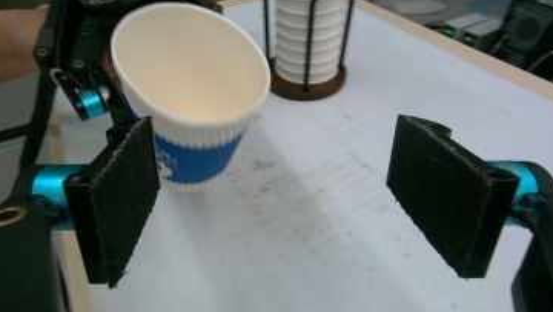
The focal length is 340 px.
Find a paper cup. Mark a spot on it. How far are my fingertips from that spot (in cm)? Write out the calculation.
Where the fingertips would meet: pixel (273, 174), depth ≈ 11.2 cm
Paper cup: pixel (189, 60), depth ≈ 18.5 cm
Ahead = object depth − fingertip depth = 18.5 − 11.2 = 7.3 cm
Right of the fingertips ≈ -4.1 cm
Down from the fingertips ≈ -5.8 cm
Straight-line distance = √(ahead² + right² + down²) = √(7.3² + (-4.1)² + (-5.8)²) = 10.2 cm
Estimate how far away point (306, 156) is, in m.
0.334
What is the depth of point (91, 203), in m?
0.069
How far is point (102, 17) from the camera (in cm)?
21.0
